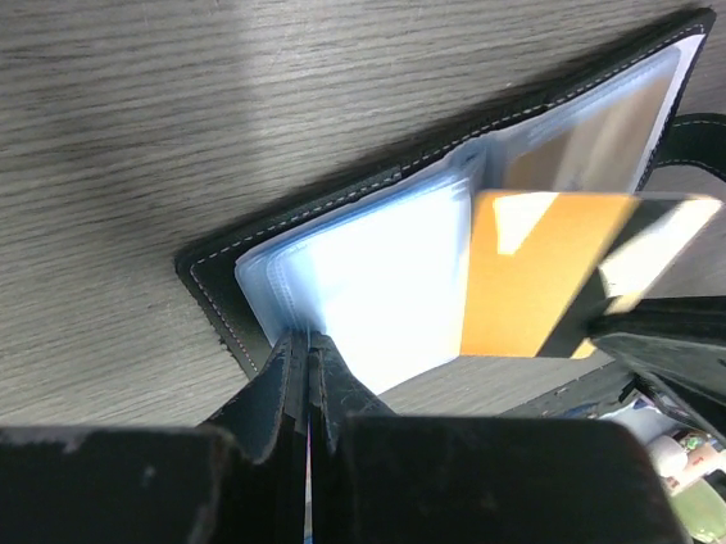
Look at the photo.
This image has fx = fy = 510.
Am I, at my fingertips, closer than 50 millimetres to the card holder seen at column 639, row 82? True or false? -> False.
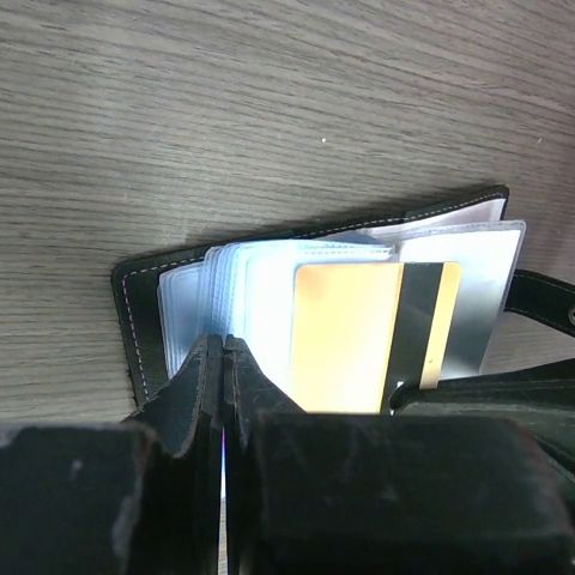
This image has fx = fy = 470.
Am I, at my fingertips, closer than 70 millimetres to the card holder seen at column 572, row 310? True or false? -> False.
